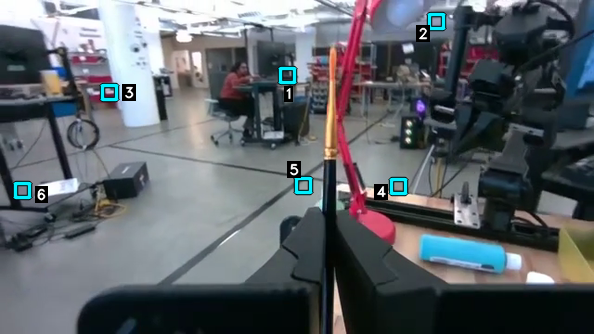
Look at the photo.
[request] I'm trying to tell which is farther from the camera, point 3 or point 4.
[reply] point 3
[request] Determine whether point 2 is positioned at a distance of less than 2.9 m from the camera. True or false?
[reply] false
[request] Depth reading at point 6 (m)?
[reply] about 2.74 m
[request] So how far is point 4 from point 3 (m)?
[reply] about 5.57 m
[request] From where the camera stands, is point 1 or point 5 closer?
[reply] point 5
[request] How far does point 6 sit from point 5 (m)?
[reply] about 2.61 m
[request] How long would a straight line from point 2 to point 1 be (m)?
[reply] about 3.26 m
